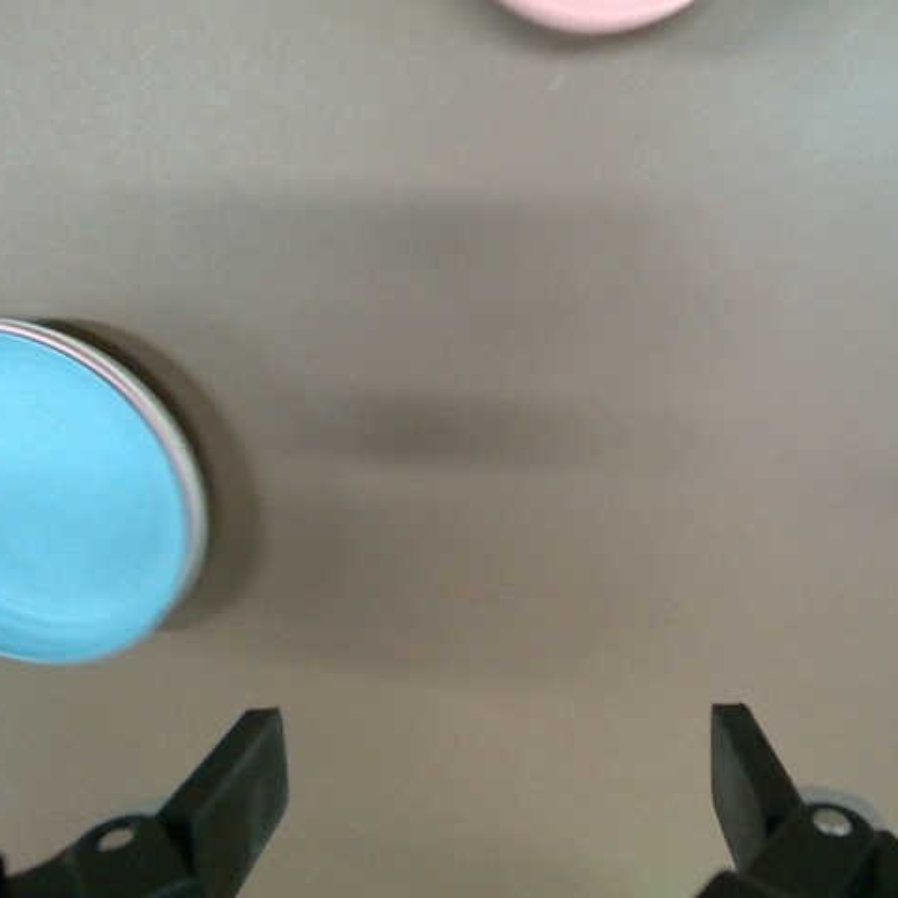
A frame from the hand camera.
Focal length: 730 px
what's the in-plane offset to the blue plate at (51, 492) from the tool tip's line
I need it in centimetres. 28.3 cm left, 0.5 cm up.
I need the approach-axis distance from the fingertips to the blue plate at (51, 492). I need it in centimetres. About 26.8 cm.
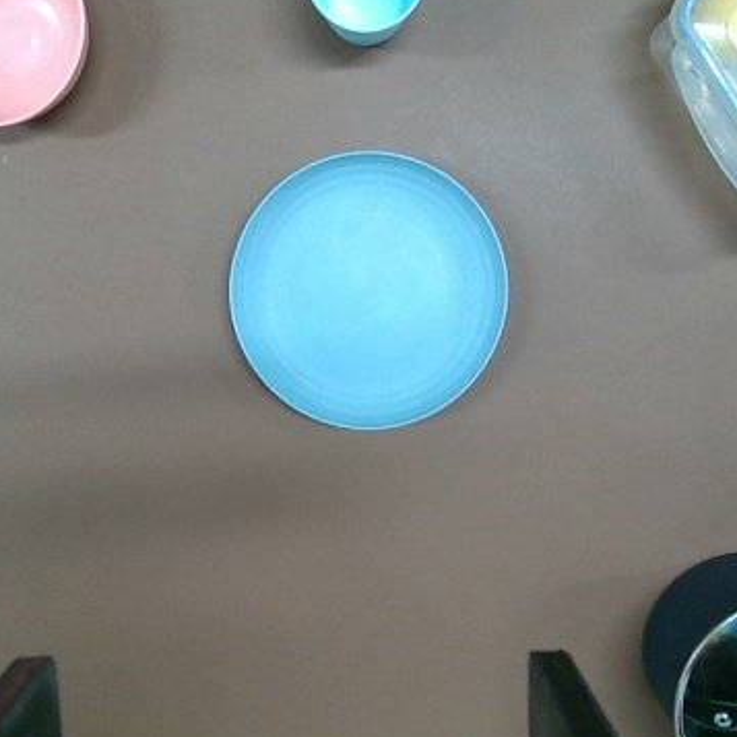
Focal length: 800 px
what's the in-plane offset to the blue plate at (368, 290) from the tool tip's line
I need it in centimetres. 2.9 cm right, 7.1 cm up.
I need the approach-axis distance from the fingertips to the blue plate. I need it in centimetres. About 44.0 cm.
